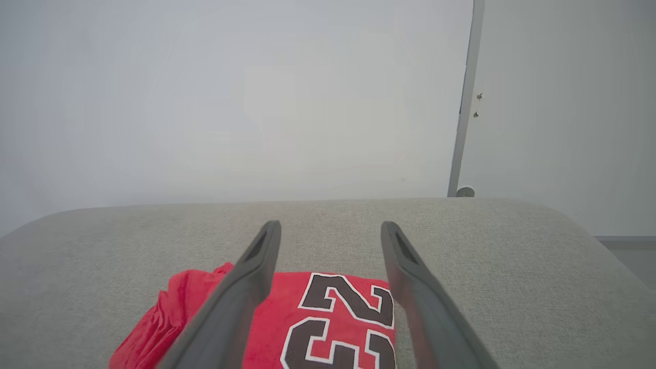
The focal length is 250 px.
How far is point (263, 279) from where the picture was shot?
0.09 m

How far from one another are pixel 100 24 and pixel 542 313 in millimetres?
850

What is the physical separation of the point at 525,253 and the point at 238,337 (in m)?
0.32

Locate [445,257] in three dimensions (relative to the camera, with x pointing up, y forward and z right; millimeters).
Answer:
(-61, 286, 131)

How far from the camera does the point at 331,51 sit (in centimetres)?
47.9

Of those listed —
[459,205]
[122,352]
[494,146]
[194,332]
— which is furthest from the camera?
[494,146]

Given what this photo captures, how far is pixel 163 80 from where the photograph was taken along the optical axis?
54.0 cm

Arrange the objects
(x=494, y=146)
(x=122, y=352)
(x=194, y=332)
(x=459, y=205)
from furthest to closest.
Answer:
(x=494, y=146), (x=459, y=205), (x=122, y=352), (x=194, y=332)

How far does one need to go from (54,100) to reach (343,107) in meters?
0.70

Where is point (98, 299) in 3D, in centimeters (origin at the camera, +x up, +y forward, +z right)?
(-11.7, 30.0, -28.1)

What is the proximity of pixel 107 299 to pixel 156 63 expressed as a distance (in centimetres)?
47.7

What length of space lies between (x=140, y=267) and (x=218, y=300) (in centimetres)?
35.8

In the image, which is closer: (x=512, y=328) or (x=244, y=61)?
(x=512, y=328)

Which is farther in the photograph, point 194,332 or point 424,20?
point 424,20

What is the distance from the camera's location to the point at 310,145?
0.57m

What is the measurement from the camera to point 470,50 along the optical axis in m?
0.46

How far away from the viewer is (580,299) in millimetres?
226

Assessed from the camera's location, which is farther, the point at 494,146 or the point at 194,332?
the point at 494,146

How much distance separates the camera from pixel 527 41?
0.45 meters

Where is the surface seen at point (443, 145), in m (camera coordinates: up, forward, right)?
(0.123, 0.538, 0.241)

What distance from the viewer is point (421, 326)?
0.07 meters

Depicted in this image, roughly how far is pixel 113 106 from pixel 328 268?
2.157 feet

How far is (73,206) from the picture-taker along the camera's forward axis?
0.74 m
